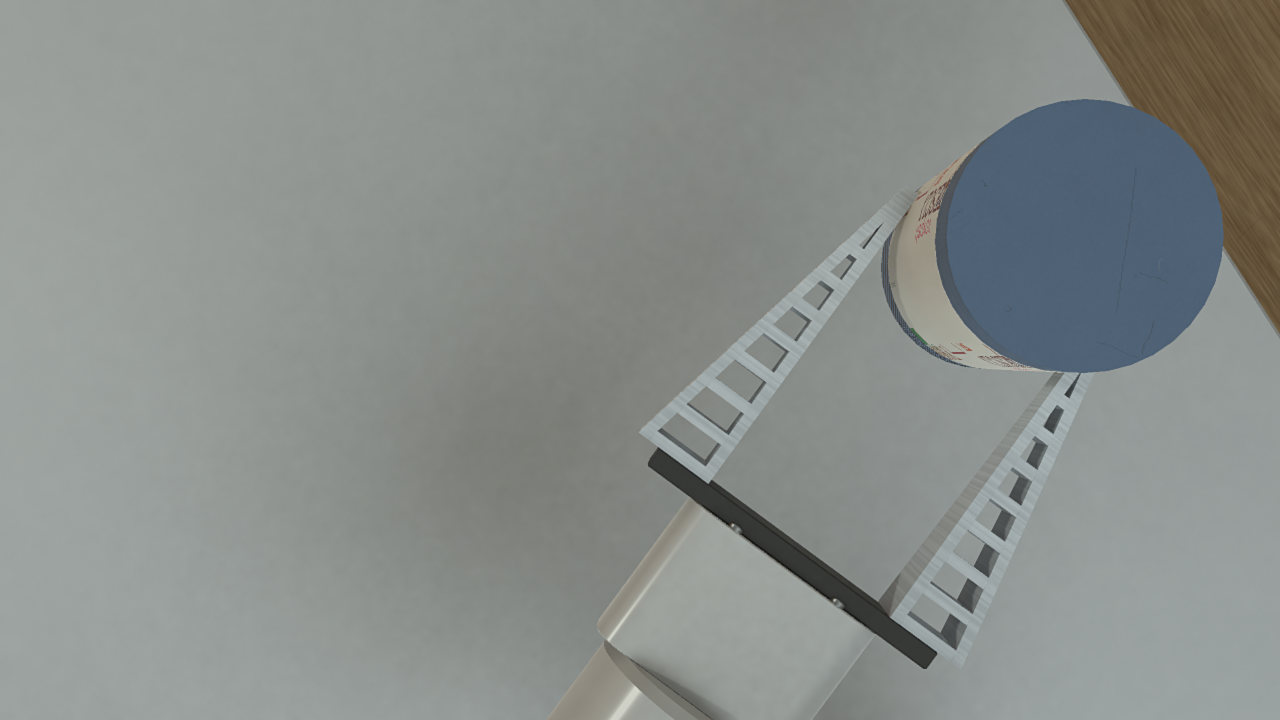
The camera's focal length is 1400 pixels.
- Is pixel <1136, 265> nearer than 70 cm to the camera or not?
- yep
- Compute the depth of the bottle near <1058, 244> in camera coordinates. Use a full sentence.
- The depth of the bottle near <1058, 244> is 30.9 cm.
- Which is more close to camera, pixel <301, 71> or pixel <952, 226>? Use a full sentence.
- Looking at pixel <301, 71> and pixel <952, 226>, the camera sits closer to pixel <952, 226>.
